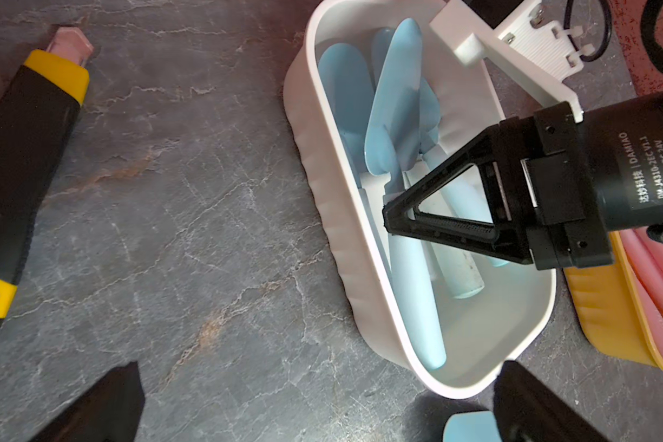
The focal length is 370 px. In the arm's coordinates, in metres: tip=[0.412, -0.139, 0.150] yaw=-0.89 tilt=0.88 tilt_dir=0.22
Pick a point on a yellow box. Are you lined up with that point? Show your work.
Yellow box: pixel (612, 320)
Going straight down, the gripper lands at: (202, 331)
Error right in the image ≈ 0.378 m
Error up in the image ≈ -0.007 m (as if seen from straight overhead; perspective puts the point's pixel above the landing spot)
Image right, in the arm's axes = (cos(yaw), sin(yaw)) = (cos(-0.89), sin(-0.89)) = (0.629, -0.777)
Image up, in the arm's axes = (-sin(yaw), cos(yaw)) = (0.777, 0.629)
Move = error right × image right + error up × image up = 0.378 × (0.629, -0.777) + (-0.007) × (0.777, 0.629) = (0.232, -0.298) m
New position = tip + move = (0.412, -0.139) + (0.232, -0.298) = (0.644, -0.437) m
Length of the move = √(0.232² + (-0.298)²) = 0.378 m
Lined up (within 0.02 m)? 0.378 ≥ 0.02, so no
